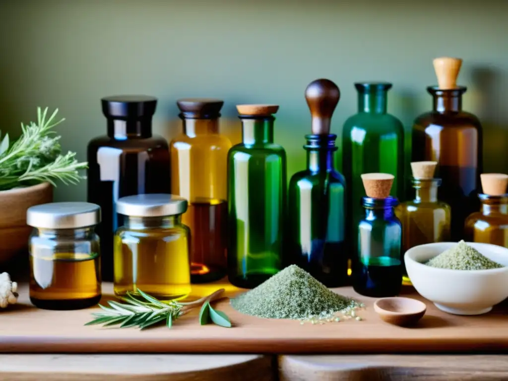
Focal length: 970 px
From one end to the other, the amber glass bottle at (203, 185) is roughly 15 cm.
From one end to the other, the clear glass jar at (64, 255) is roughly 8 cm.
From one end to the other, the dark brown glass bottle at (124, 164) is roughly 15 cm.
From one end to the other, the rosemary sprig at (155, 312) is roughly 9 cm.
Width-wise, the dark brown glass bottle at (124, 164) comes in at 6 cm.
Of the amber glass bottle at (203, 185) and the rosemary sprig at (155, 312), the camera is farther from the amber glass bottle.
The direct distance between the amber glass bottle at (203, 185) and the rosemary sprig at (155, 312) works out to 15 cm.
